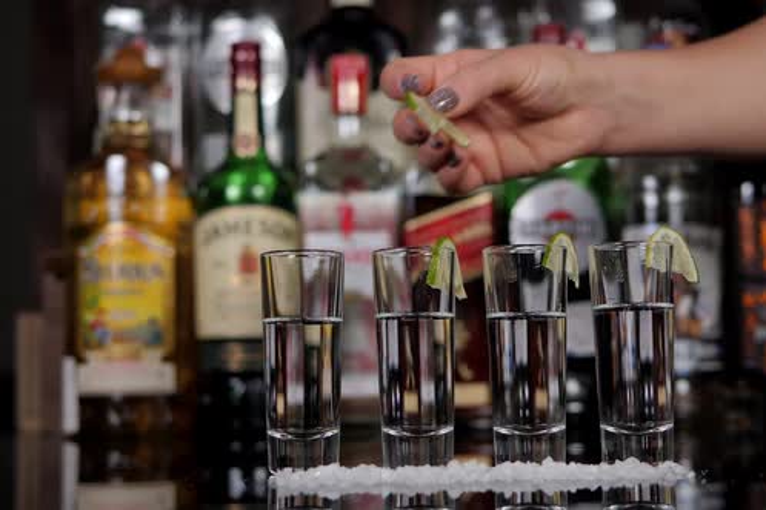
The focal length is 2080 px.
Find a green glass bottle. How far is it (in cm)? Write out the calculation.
Pixel: (234, 257)
Opposite edges: (228, 432), (249, 42)
Span in the image = √((249 - 228)² + (432 - 42)²) = 391 px
Real span ≈ 27.7 cm
Distance from the camera = focal length · real span / span in the image = 2080 · 27.7 / 391 = 147.4 cm
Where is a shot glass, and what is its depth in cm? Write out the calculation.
Pixel: (302, 355)
Opposite edges: (302, 251), (302, 467)
Span in the image = 467 - 251 = 216 px
Real span ≈ 10.9 cm
Distance from the camera = focal length · real span / span in the image = 2080 · 10.9 / 216 = 105.0 cm
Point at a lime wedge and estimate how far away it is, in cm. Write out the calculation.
Pixel: (434, 119)
Opposite edges: (403, 96), (468, 145)
Span in the image = √((468 - 403)² + (145 - 96)²) = 81 px
Real span ≈ 4.3 cm
Distance from the camera = focal length · real span / span in the image = 2080 · 4.3 / 81 = 110.4 cm
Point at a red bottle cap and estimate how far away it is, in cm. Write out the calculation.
Pixel: (349, 83)
Opposite edges: (349, 54), (349, 114)
Span in the image = 114 - 54 = 60 px
Real span ≈ 4.2 cm
Distance from the camera = focal length · real span / span in the image = 2080 · 4.2 / 60 = 145.6 cm
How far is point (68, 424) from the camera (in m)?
1.48
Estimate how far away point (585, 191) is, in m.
1.48
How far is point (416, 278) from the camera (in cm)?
103.9
